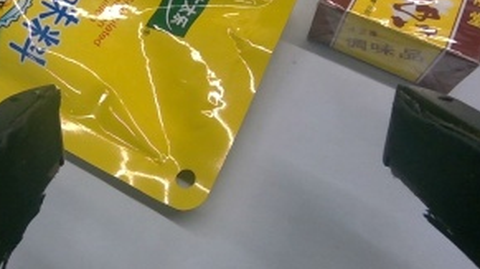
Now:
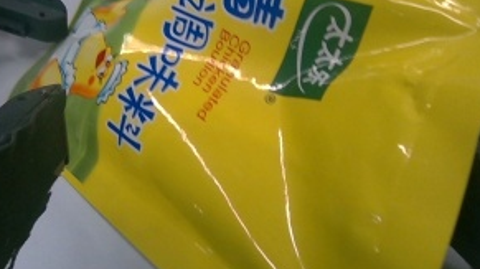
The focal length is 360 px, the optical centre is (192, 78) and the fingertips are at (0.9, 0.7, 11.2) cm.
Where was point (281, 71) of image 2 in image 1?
[155, 14]
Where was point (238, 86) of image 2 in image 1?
[124, 23]
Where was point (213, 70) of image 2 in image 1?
[106, 10]
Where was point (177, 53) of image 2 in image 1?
out of view
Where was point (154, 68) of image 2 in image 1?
[57, 6]
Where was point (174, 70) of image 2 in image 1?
[73, 8]
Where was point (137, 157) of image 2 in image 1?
[42, 71]
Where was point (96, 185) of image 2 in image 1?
out of view
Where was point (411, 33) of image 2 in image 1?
[237, 0]
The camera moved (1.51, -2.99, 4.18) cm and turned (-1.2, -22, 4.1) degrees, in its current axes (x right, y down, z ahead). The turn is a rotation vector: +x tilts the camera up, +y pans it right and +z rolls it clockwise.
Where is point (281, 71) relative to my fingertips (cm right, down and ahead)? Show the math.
Same point in image 1: (155, 14)
Lens distortion: small
Without the rotation = (155, 14) rotated by (1.2, 22, -4.1) degrees = (291, 2)
Disparity in y = 2 − 71 = -69 px
Pixels from centre = 2 − 78 = -76 px
Depth = (focal length × move down − pixels from centre × move ahead) ÷ disparity = (360 × (-2.99) − (-76) × 4.18) ÷ (-69) = (-1076.4 − (-317.68)) ÷ (-69) = -758.72 ÷ (-69) = 11.0 cm
Right of the camera = (x − centre x) × depth ÷ focal length = (281 − 192) × 11.0 ÷ 360 = 2.7 cm
Down from the camera = (y − centre y) × depth ÷ focal length = (71 − 78) × 11.0 ÷ 360 = -0.2 cm
From the fingertips = (right, down, depth) − fingertips = (2.7, -0.2, 11.0) − (0.9, 0.7, 11.2) = (1.8, -0.9, -0.2) cm
Would closing now pinch that exact spot? yes
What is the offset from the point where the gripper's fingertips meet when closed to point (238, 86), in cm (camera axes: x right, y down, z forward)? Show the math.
Same point in image 1: (124, 23)
Lens distortion: small
Without the rotation = (124, 23) rotated by (1.2, 22, -4.1) degrees = (260, 15)
Disparity in y = 15 − 86 = -71 px
Pixels from centre = 15 − 78 = -63 px
Depth = (focal length × move down − pixels from centre × move ahead) ÷ disparity = (360 × (-2.99) − (-63) × 4.18) ÷ (-71) = (-1076.4 − (-263.34)) ÷ (-71) = -813.06 ÷ (-71) = 11.5 cm
Right of the camera = (x − centre x) × depth ÷ focal length = (238 − 192) × 11.5 ÷ 360 = 1.5 cm
Down from the camera = (y − centre y) × depth ÷ focal length = (86 − 78) × 11.5 ÷ 360 = 0.3 cm
From the fingertips = (right, down, depth) − fingertips = (1.5, 0.3, 11.5) − (0.9, 0.7, 11.2) = (0.6, -0.4, 0.3) cm
Would closing now pinch that exact spot? yes
